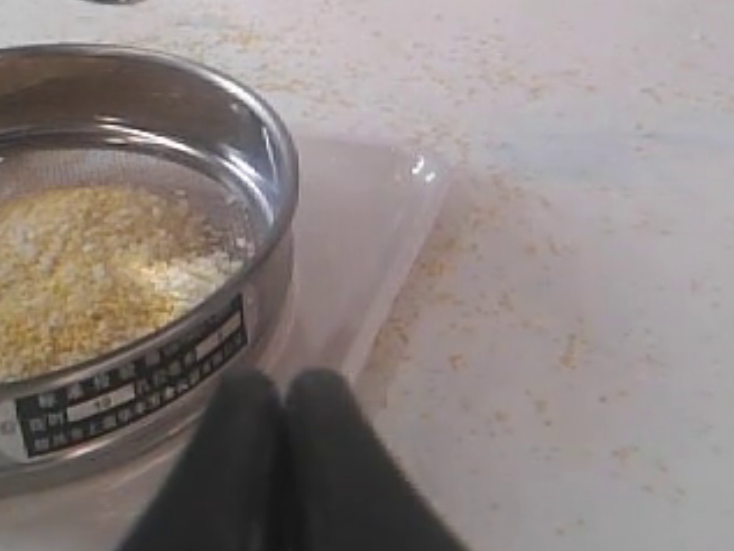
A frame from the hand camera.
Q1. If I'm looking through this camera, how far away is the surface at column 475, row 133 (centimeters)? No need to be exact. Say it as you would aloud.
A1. fifty centimetres

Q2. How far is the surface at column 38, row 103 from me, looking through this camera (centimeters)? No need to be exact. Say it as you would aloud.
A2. forty-seven centimetres

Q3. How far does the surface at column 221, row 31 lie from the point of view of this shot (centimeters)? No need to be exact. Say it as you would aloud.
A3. sixty centimetres

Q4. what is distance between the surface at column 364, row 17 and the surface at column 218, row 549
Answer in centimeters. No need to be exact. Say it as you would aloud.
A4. fifty-four centimetres

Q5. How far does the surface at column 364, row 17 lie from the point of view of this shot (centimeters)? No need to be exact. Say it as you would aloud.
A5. sixty centimetres

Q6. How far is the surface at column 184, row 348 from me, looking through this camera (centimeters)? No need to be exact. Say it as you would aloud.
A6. thirty-three centimetres

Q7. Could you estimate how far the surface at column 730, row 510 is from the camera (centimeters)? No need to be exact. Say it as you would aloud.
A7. thirty-three centimetres

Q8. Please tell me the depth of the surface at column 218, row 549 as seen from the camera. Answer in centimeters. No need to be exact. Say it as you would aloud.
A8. eight centimetres

